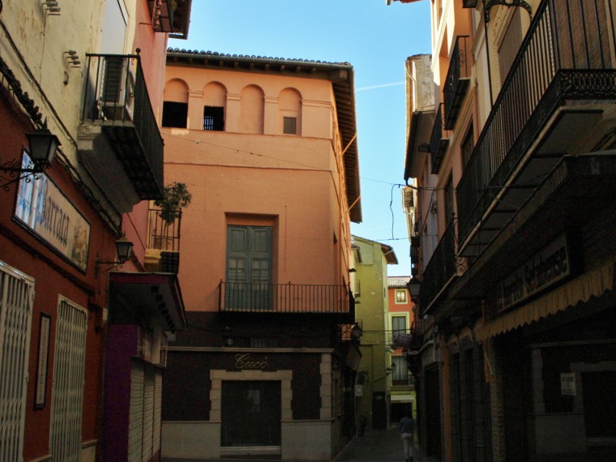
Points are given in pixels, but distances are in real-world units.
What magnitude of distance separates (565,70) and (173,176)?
61.3 feet

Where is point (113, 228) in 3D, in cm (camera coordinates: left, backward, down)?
(279, -1051, -3)

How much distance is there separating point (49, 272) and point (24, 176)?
1.83 metres

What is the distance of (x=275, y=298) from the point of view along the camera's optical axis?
22.3m

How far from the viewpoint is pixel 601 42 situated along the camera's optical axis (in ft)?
19.3

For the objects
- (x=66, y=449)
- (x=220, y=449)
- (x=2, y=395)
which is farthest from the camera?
(x=220, y=449)

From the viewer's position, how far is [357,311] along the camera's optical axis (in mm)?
49739

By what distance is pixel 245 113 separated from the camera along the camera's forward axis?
79.4 feet

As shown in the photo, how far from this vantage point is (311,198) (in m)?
23.5

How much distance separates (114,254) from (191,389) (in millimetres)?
11387

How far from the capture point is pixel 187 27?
16.1 meters

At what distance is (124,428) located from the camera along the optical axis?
1007 cm

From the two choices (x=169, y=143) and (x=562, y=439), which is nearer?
(x=562, y=439)

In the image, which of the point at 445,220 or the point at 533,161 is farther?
the point at 445,220

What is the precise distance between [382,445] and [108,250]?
22044mm

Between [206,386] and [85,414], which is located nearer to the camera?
[85,414]

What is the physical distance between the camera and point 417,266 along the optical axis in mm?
25434

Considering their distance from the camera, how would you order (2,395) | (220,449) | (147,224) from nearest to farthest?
1. (2,395)
2. (147,224)
3. (220,449)

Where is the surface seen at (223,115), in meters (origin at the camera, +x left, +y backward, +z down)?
(2.81, -24.14, -3.84)

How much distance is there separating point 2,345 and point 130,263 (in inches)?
255

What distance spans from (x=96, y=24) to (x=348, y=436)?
24.9 m

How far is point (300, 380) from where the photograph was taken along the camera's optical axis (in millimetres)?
21804

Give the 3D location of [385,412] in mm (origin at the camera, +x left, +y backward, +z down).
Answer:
(-5329, -49431, 12456)
